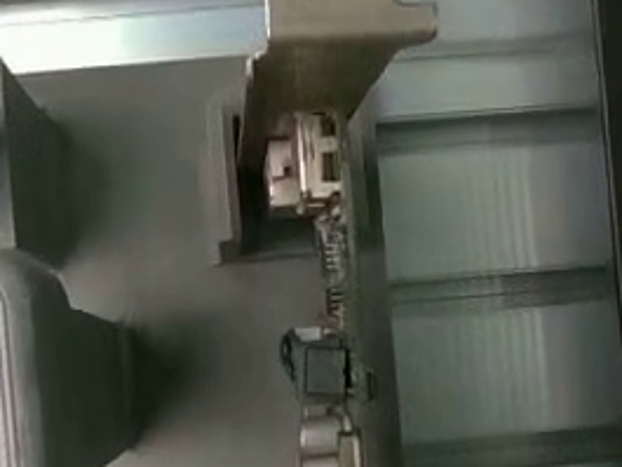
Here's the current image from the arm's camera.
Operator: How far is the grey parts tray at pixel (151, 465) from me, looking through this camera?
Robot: Roughly 21.2 cm.
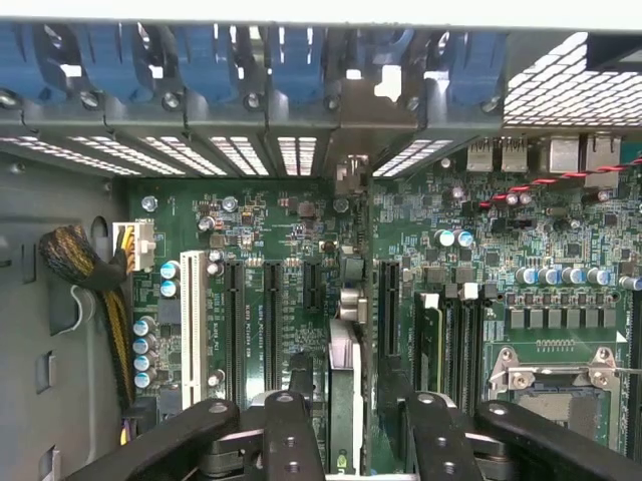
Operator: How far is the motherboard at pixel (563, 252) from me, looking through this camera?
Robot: Roughly 21.5 cm.
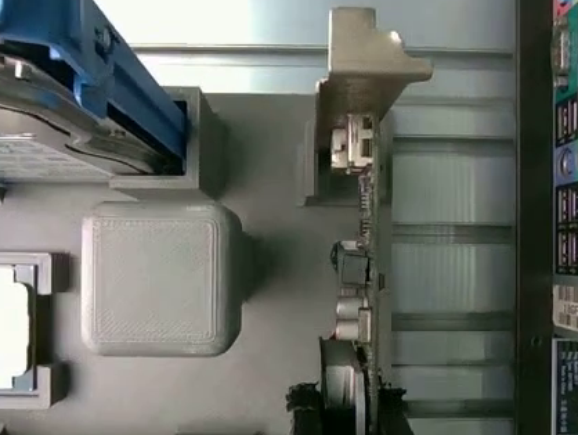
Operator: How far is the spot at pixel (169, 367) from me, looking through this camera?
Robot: Roughly 23.5 cm.
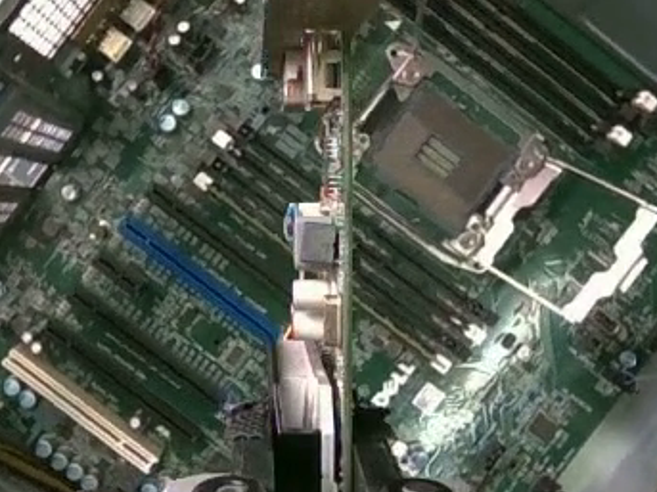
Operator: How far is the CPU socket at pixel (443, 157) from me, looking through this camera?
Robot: Roughly 36.4 cm.
